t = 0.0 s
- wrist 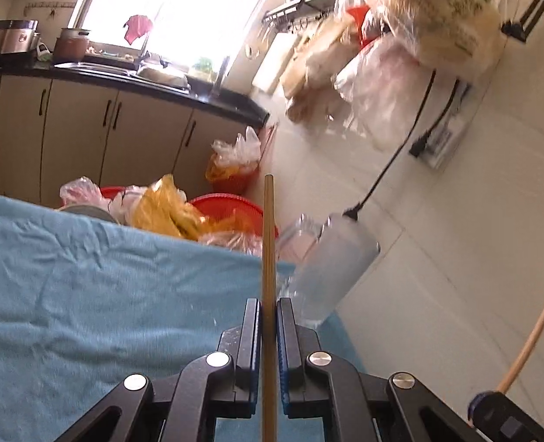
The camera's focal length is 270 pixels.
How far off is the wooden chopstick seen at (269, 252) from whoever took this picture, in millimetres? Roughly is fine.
142
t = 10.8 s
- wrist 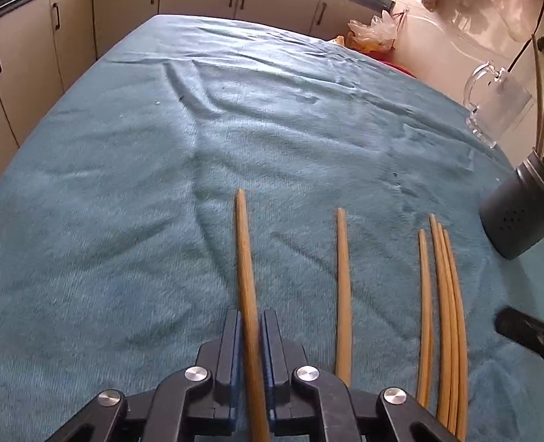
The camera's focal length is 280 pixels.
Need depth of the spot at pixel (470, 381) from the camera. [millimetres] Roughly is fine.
134
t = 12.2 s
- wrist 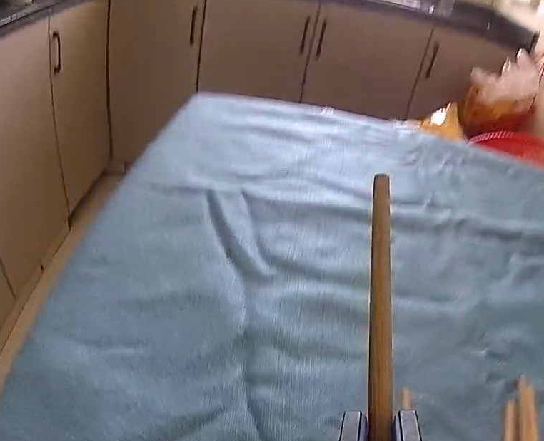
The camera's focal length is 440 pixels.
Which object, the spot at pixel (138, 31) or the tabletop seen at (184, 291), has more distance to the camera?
spot at pixel (138, 31)
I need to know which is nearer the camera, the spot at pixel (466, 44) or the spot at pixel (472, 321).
spot at pixel (472, 321)
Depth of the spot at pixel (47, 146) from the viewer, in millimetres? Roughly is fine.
1203
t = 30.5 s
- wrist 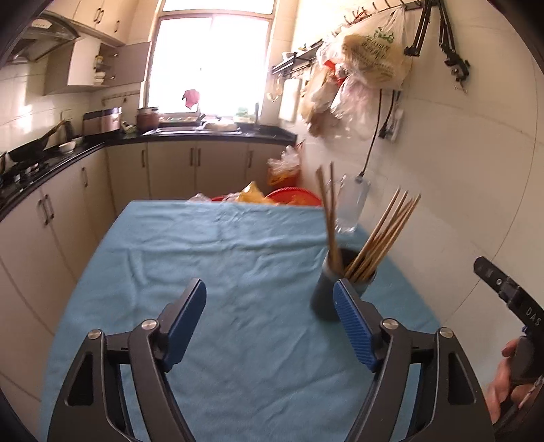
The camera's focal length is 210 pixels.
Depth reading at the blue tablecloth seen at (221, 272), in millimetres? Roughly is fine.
365
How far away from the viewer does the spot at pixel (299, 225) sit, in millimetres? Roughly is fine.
554
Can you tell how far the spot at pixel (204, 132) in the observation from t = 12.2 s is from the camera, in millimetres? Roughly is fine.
473
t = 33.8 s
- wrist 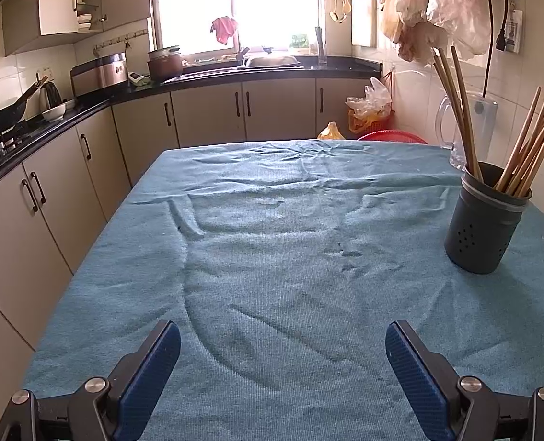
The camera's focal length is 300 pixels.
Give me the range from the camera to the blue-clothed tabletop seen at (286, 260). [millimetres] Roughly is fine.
296
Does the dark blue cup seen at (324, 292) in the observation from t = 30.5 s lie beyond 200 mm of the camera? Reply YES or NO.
YES
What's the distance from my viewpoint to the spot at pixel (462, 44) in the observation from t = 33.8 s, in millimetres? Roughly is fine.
538
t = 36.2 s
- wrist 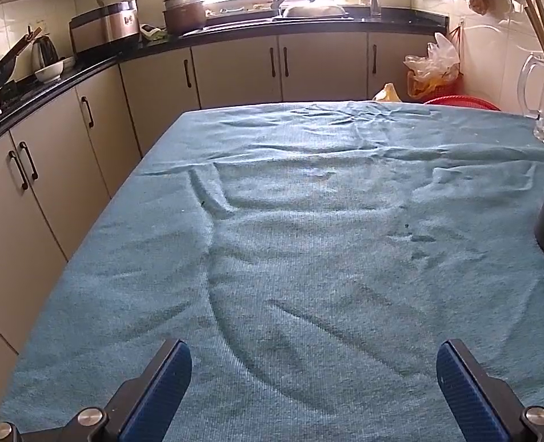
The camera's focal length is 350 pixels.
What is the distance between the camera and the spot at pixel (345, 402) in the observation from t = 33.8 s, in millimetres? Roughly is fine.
168
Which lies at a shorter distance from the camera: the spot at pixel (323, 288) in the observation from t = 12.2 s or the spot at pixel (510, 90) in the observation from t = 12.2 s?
spot at pixel (323, 288) in the observation from t = 12.2 s
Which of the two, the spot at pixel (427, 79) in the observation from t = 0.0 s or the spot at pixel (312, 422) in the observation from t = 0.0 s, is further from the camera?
spot at pixel (427, 79) in the observation from t = 0.0 s
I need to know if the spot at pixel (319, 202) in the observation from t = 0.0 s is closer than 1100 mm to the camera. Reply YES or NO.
YES
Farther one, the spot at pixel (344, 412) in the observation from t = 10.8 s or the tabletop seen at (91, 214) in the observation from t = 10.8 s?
tabletop seen at (91, 214) in the observation from t = 10.8 s
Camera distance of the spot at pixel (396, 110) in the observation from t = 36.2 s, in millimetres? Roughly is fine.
517
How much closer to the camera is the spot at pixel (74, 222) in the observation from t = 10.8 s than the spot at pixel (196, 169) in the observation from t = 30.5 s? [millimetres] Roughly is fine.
1262
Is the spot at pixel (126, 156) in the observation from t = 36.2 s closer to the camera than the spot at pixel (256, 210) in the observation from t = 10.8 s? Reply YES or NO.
NO
